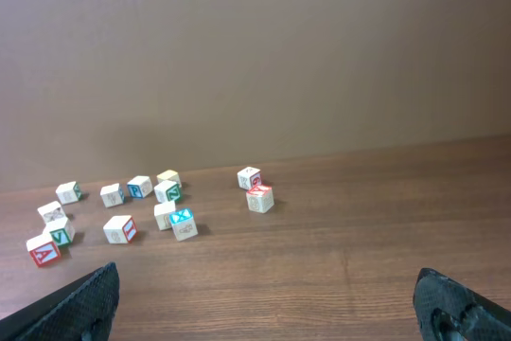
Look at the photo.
depth reading for the horse cube near x=260, y=195 (millimeters):
458
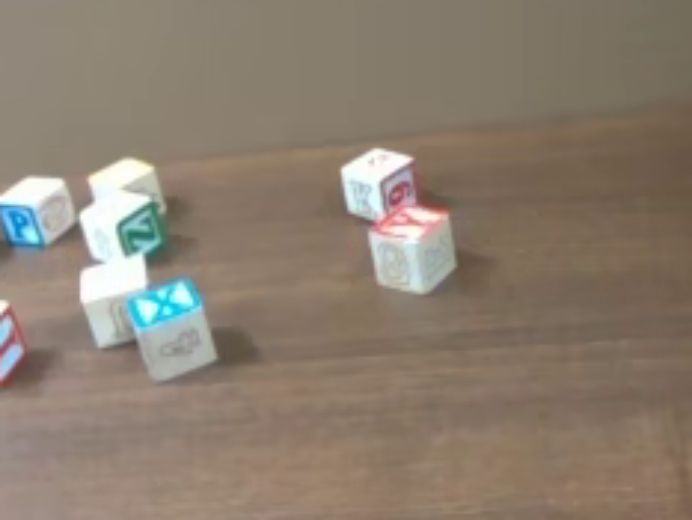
depth reading for the pale cube near x=108, y=280 (millimeters):
460
